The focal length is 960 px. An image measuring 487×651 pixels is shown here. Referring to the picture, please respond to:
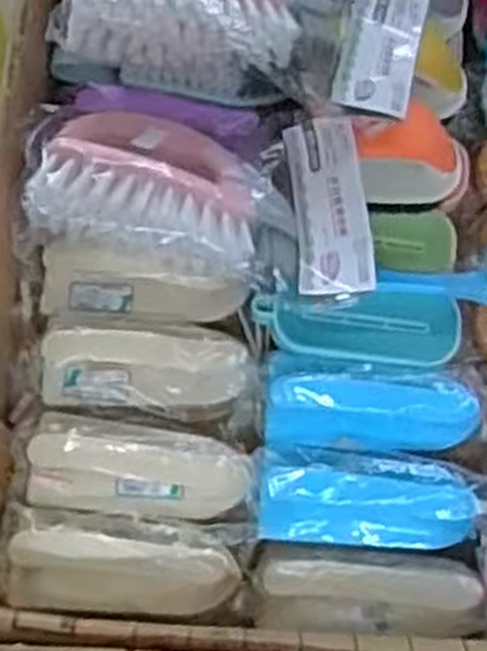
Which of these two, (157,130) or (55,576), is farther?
(157,130)

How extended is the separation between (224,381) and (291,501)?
8.7 cm

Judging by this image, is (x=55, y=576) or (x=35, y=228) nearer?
(x=55, y=576)

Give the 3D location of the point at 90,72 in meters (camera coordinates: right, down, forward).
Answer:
(-0.107, -0.177, 0.670)

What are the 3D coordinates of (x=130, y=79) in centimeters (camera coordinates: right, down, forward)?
(-7.7, -16.9, 65.8)

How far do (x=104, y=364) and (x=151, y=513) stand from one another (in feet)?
0.32

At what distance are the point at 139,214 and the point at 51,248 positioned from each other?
3.02 inches

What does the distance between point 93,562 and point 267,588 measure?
0.343 ft

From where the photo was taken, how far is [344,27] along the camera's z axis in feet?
2.06

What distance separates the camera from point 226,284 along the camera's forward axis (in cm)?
62.2

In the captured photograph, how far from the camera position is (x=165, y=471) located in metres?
0.57

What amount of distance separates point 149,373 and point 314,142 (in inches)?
7.05

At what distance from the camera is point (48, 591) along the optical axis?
0.55m

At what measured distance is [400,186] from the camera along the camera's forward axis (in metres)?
0.62

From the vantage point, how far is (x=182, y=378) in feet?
1.97

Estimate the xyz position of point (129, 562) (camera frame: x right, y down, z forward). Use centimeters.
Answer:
(-6.6, 13.6, 54.8)

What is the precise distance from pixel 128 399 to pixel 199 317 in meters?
0.08

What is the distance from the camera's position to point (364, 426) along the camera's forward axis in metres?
0.60

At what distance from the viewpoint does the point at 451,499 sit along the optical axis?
56.5 centimetres

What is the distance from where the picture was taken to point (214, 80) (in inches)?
25.45

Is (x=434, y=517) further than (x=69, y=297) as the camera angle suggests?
No
